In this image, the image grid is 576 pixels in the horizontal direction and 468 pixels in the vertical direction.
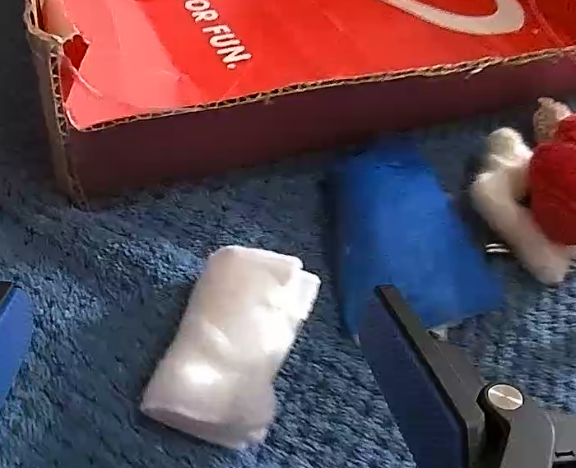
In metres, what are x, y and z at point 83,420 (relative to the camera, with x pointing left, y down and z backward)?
(0.048, 0.048, -0.112)

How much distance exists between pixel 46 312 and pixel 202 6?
183 mm

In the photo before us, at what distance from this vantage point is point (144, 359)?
12.6cm

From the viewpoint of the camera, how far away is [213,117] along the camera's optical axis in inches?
5.44

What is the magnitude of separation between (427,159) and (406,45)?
8.2 centimetres

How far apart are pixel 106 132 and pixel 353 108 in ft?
0.26

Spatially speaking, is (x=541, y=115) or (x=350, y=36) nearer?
(x=541, y=115)

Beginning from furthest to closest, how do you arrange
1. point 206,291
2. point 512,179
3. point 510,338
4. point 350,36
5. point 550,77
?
1. point 350,36
2. point 550,77
3. point 512,179
4. point 510,338
5. point 206,291

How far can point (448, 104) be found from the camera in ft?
0.61

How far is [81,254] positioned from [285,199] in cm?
6.8

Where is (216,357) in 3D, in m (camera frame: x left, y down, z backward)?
(0.016, 0.029, -0.114)

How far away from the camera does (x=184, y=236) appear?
0.500 feet

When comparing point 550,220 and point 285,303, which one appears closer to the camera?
point 285,303

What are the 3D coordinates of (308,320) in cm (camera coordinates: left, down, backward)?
(-0.6, 2.5, -14.4)

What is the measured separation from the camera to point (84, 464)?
0.11 m

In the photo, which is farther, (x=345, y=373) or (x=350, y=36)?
(x=350, y=36)

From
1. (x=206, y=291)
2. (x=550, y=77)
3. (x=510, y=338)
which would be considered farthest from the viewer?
(x=550, y=77)

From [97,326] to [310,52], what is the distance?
0.516 feet

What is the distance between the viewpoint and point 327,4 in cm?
25.8

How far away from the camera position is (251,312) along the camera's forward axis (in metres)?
0.12

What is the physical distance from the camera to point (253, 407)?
11.5 centimetres

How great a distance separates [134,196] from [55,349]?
5.7 centimetres

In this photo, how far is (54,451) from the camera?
10.6 centimetres
